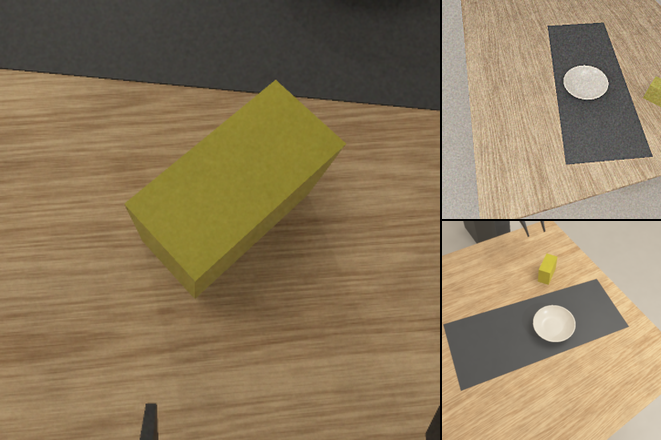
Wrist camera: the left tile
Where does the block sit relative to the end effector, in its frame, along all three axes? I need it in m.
left by 0.007 meters, up by 0.011 meters, forward by 0.119 meters
